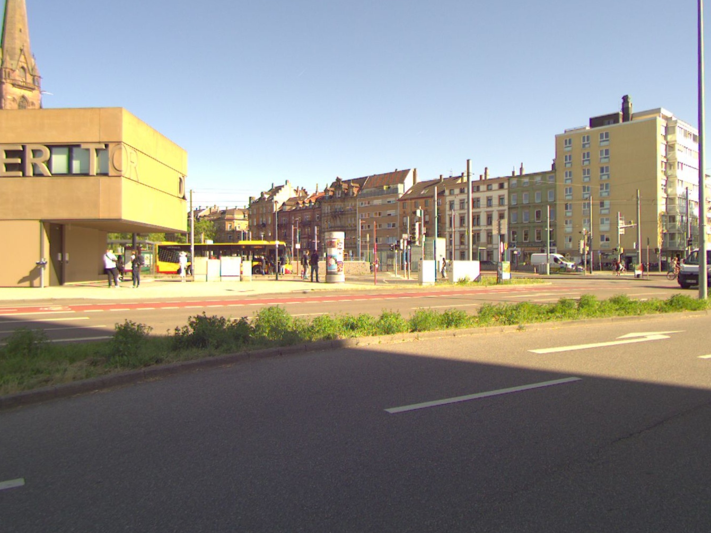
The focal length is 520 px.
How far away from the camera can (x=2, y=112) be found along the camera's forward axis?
2151 centimetres

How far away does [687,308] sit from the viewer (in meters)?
14.2

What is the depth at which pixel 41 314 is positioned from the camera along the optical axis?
11666mm

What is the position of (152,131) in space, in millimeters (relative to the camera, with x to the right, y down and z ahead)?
(-10220, -6548, 25482)

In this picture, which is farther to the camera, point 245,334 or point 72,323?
point 72,323

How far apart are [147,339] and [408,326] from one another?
180 inches

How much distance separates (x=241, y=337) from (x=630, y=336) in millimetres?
6854

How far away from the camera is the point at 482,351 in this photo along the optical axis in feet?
26.1

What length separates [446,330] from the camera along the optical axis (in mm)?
9663

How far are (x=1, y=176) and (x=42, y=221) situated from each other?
2589mm

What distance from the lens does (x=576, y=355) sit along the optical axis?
780 centimetres

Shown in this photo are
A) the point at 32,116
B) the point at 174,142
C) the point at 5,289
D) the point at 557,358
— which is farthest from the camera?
the point at 174,142

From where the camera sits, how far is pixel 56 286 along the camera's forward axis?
20038mm

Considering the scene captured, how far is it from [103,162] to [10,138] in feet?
13.5

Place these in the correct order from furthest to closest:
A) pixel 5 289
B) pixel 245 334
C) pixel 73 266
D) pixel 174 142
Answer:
1. pixel 174 142
2. pixel 73 266
3. pixel 5 289
4. pixel 245 334

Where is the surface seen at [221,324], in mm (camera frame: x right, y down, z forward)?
(-2274, 946, 8738)

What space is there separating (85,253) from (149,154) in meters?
5.91

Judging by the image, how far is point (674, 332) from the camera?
10428mm

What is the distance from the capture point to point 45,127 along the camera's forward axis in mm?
21536

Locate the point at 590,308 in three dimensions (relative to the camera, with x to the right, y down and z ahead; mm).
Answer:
(5753, 977, 13298)

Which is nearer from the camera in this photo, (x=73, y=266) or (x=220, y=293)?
(x=220, y=293)

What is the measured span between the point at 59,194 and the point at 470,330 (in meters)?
19.5
